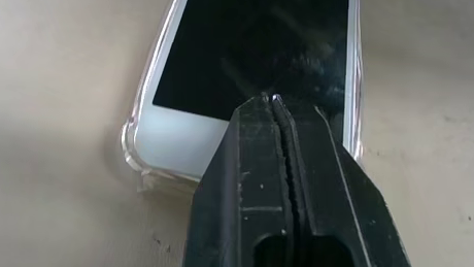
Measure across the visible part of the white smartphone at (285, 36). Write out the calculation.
Actual size ≈ 5.9 cm
Endpoints: (160, 35), (359, 38)
Size in the image = √((359 - 160)² + (38 - 35)²) = 199 px
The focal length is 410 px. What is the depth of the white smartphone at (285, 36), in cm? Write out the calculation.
Depth = focal length × actual size / size in the image = 410 × 5.9 / 199 = 12.2 cm
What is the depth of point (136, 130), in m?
0.10
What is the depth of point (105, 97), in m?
0.11
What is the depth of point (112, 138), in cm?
10.5
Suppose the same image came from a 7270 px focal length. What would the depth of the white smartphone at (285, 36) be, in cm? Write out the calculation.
Depth = focal length × actual size / size in the image = 7270 × 5.9 / 199 = 215.5 cm
